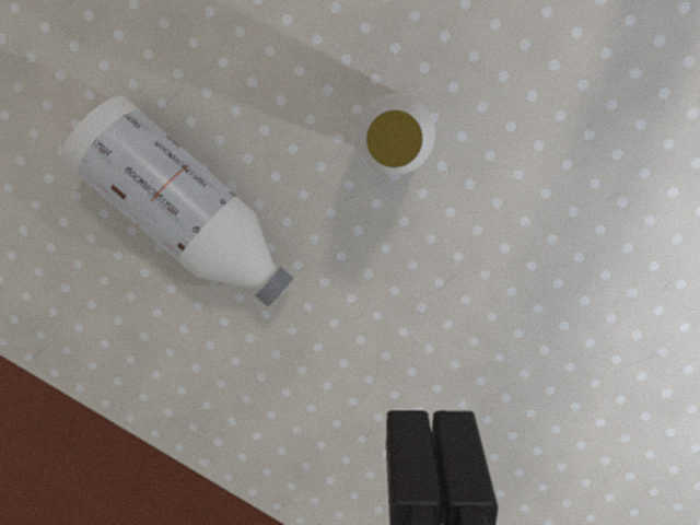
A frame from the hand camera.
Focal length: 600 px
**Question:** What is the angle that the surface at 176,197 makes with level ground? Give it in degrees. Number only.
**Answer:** 24

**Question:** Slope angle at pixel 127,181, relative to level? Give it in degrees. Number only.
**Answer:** 1

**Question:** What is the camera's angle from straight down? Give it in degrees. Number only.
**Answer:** 16

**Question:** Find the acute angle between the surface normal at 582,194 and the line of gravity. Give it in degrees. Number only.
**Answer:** 0

